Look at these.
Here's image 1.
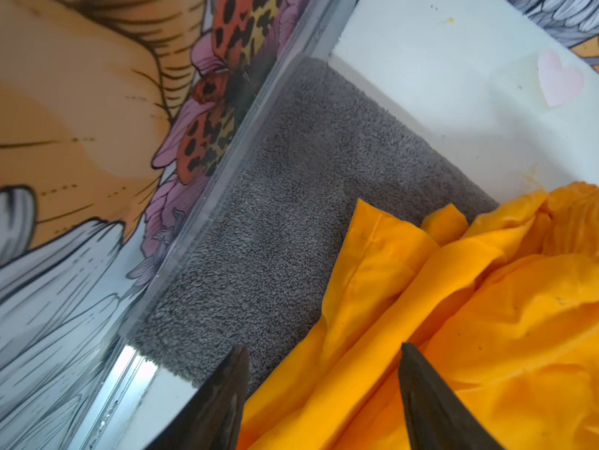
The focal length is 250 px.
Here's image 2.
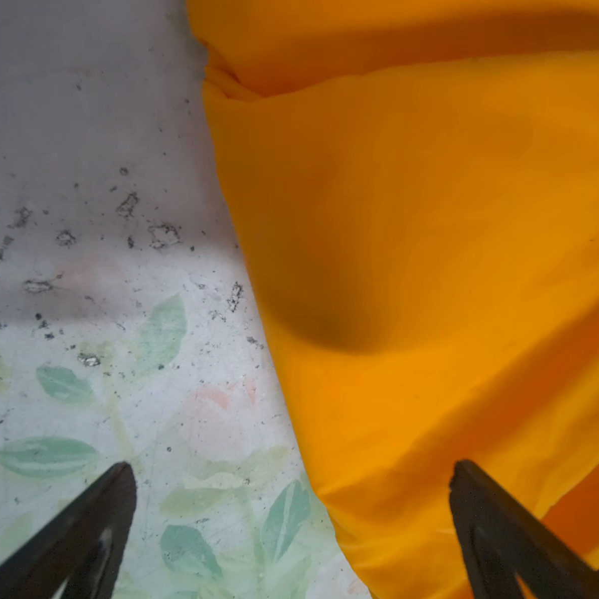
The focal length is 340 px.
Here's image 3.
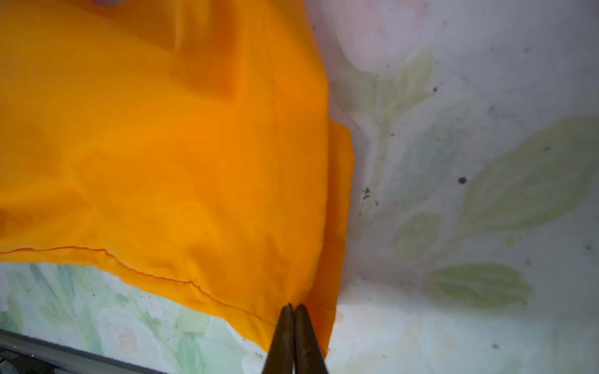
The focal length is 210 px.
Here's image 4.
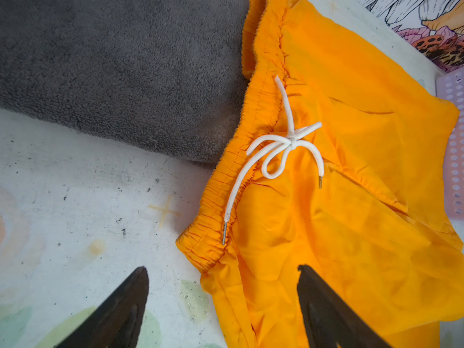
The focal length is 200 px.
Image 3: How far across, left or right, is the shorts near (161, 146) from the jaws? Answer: 7.1 centimeters left
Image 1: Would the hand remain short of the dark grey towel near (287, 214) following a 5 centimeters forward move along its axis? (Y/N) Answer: Y
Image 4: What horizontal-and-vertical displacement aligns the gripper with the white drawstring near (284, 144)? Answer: 5.7 centimeters right; 2.5 centimeters up
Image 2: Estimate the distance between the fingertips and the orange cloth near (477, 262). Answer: 8.4 centimeters
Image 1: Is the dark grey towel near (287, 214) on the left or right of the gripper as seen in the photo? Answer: left
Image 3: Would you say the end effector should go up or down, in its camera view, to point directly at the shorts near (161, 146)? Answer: up
